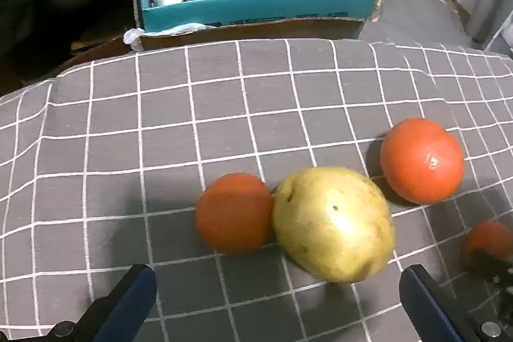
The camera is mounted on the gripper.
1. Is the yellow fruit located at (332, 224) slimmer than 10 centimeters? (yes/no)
Yes
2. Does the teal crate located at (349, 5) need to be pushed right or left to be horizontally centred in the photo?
Left
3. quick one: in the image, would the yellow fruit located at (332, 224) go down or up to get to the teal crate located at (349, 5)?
Up
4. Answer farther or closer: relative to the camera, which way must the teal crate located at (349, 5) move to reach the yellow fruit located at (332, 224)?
Closer
